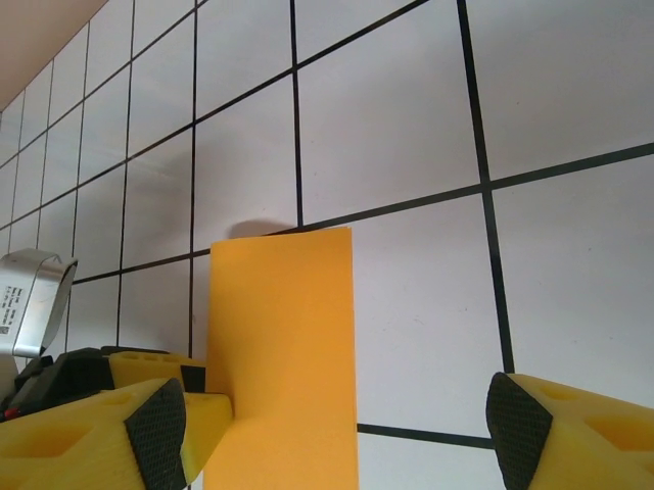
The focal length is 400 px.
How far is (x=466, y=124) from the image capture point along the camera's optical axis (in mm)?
173

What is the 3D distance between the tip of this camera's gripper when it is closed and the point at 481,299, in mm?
92

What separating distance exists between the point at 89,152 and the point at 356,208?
337 mm

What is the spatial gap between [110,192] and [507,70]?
34.1cm

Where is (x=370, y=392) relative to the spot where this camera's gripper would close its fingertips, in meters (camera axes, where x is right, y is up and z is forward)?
(0.018, -0.031, 0.092)

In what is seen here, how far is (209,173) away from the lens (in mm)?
280

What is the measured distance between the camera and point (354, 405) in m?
0.189

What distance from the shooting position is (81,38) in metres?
0.461

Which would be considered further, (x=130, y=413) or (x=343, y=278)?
(x=343, y=278)

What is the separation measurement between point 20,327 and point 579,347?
0.224 meters

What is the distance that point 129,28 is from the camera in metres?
0.388

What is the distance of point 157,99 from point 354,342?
272 millimetres

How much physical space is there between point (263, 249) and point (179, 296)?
0.310ft

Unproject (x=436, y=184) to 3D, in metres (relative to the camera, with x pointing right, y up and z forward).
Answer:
(0.049, 0.029, 0.179)

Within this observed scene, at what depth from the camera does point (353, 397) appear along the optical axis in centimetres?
19.0

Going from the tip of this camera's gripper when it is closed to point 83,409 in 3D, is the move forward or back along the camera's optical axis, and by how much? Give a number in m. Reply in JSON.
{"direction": "back", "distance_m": 0.019}

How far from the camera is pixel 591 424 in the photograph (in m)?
0.068

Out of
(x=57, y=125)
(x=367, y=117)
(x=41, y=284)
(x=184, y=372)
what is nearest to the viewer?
(x=41, y=284)

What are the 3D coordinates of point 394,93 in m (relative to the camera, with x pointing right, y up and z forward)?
(0.033, 0.076, 0.197)

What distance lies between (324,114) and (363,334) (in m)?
0.120

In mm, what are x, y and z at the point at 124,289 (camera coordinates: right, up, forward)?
(-167, -33, 331)

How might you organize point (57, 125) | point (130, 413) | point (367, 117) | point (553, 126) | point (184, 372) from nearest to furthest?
point (130, 413) < point (553, 126) < point (367, 117) < point (184, 372) < point (57, 125)

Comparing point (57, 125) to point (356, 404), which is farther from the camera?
point (57, 125)

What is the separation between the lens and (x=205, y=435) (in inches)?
7.56

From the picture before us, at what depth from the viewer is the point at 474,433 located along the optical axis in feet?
0.513

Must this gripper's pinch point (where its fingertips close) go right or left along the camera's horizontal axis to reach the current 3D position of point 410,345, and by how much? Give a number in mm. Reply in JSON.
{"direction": "right", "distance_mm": 35}
